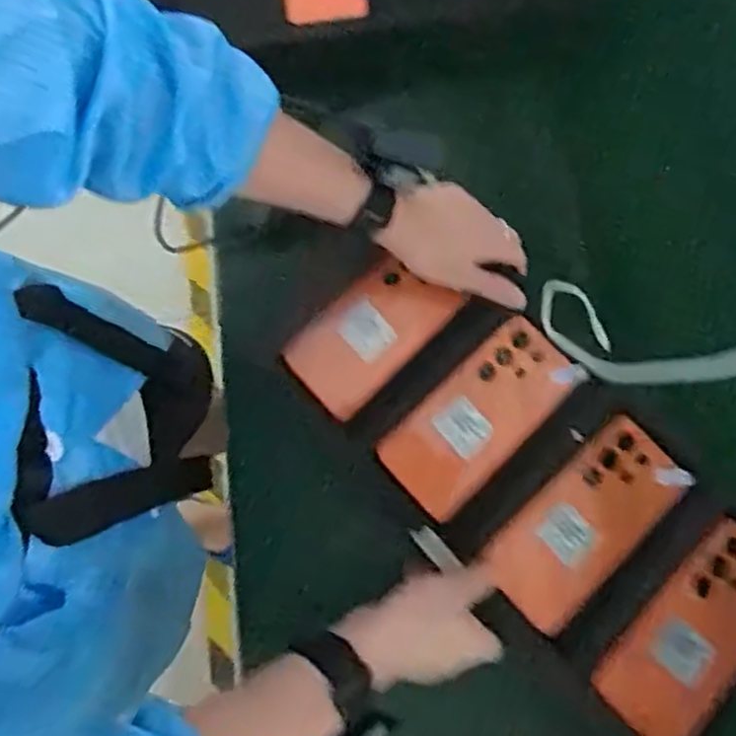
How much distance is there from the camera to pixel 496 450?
606 millimetres

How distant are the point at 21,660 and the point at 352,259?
0.400m

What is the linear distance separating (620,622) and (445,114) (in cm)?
49.0

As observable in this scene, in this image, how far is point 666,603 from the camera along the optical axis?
0.566 m

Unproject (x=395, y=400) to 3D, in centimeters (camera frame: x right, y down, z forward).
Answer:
(2.8, 2.7, 69.8)

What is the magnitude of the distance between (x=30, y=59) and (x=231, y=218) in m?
0.360

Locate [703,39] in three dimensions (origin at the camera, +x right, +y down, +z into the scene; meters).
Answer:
(0.291, -0.284, 0.564)

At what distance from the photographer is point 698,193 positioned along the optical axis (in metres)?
0.631

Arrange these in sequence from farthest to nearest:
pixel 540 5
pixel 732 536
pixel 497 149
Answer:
pixel 497 149, pixel 540 5, pixel 732 536

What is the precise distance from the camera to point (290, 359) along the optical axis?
2.055ft

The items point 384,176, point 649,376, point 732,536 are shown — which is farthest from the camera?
point 732,536

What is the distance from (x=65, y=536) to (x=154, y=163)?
8.94 inches

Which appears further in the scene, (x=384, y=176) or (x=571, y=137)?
(x=571, y=137)

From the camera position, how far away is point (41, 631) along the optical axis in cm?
44.6

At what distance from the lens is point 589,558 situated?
23.36 inches

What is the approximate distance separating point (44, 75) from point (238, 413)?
40.0 centimetres

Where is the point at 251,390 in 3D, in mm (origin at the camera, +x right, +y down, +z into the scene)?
(-106, 16, 698)

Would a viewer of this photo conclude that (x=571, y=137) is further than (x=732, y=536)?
Yes

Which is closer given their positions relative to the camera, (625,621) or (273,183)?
(273,183)

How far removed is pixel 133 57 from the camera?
0.377m

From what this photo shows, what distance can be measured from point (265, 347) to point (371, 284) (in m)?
0.134

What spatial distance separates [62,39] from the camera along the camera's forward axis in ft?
1.093

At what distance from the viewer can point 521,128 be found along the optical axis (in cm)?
68.4
